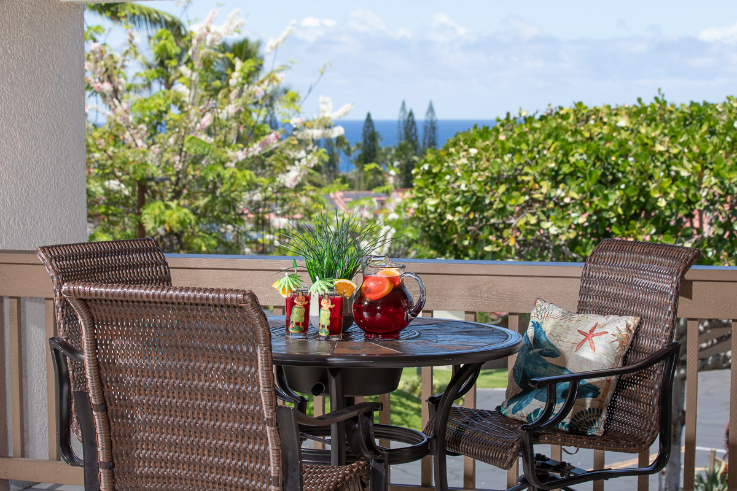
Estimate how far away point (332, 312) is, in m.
5.323
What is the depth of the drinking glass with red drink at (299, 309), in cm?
536.7
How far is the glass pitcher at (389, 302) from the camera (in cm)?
536.3
